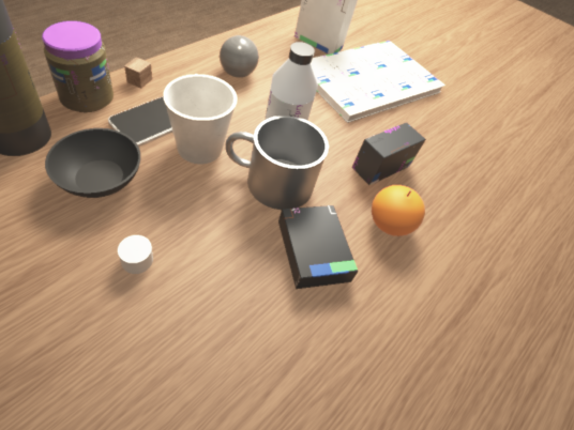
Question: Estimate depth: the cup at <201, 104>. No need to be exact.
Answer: 54 centimetres.

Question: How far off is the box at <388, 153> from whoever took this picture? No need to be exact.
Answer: 54 centimetres.

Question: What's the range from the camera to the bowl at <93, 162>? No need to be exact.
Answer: 51 centimetres.

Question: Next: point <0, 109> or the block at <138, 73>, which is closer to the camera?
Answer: Point <0, 109>.

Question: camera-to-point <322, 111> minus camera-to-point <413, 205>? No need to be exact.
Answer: 17 centimetres.

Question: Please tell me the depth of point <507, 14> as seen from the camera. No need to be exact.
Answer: 103 centimetres.

